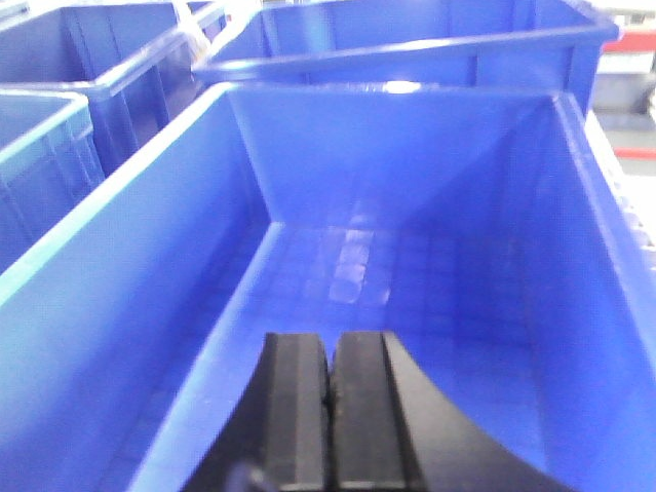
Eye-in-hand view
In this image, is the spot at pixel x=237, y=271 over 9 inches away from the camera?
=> Yep.
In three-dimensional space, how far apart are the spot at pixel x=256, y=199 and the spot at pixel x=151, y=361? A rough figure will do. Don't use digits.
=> Nine inches.
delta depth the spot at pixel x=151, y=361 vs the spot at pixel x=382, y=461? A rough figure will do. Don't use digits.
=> Fourteen inches.
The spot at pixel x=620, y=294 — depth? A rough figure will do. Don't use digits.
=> Ten inches.
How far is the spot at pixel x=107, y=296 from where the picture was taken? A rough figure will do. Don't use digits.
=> Fourteen inches.
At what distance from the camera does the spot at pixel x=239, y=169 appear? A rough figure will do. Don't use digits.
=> Twenty-two inches.
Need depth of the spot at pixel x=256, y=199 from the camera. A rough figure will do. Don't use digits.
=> Twenty-four inches.
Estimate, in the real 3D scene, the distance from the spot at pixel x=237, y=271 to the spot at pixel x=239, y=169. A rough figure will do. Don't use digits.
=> Five inches.
